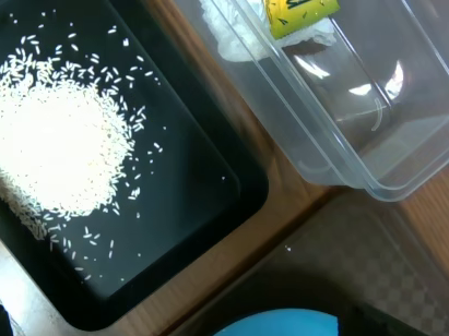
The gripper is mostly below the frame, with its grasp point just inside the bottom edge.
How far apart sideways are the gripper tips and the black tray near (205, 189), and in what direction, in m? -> right 0.028 meters
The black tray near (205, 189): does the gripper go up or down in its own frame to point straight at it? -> down
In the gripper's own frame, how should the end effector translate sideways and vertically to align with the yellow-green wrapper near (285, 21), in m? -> right 0.087 meters, up 0.074 meters
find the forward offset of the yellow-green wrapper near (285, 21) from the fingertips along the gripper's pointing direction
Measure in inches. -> 9.3 inches
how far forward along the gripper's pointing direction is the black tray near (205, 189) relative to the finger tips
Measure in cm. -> 20.9 centimeters
